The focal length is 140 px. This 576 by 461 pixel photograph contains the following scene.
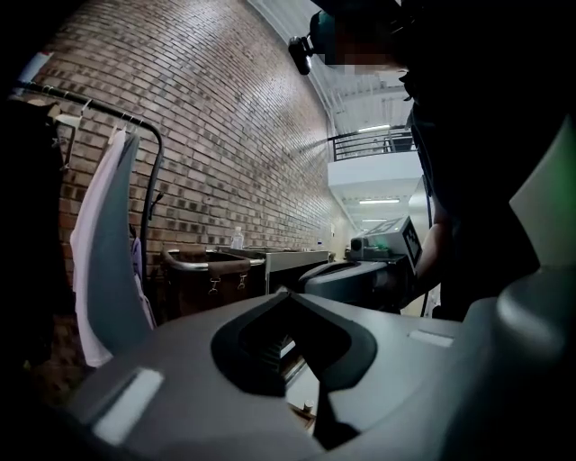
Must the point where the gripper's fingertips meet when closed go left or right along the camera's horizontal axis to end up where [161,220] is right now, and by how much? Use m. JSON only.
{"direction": "left", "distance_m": 0.636}

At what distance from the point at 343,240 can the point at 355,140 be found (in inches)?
120.52

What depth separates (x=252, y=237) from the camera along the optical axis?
1.074 m

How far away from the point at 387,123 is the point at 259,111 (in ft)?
15.240

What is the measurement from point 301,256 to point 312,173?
1.817m

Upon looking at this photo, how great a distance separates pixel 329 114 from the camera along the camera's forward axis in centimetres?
333.2

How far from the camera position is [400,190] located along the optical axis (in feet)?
8.635

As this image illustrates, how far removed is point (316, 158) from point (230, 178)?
6.439 ft

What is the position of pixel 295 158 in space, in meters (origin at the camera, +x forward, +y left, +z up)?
(1.673, -0.106, 0.950)

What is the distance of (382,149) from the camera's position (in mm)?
2510

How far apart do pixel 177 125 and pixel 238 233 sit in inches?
29.08

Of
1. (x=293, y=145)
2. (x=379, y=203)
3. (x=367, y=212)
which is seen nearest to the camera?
(x=293, y=145)

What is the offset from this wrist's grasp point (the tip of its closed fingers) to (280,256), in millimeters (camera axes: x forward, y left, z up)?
(486, 41, -65)

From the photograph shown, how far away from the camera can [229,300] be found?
1.350ft

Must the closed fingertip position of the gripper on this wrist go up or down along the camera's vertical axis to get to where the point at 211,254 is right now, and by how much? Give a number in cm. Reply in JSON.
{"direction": "down", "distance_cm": 9.1}

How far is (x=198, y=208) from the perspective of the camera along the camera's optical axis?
704 millimetres

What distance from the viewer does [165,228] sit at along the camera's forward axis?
54.9 cm

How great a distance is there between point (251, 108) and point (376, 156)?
8.727 ft

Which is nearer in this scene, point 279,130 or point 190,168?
point 190,168

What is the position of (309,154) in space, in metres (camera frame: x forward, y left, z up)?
(2.058, -0.354, 1.244)

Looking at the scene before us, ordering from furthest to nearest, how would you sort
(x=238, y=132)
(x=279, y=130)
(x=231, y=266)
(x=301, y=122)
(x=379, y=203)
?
(x=379, y=203)
(x=301, y=122)
(x=279, y=130)
(x=238, y=132)
(x=231, y=266)

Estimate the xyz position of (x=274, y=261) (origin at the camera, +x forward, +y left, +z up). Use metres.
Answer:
(0.557, 0.057, -0.134)

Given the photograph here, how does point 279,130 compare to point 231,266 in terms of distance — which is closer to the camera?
point 231,266

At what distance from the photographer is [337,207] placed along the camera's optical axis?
12.382 feet

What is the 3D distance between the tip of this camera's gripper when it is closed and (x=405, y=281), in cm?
14.2

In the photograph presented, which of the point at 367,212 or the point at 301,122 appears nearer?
the point at 301,122

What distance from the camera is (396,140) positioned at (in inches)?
90.18
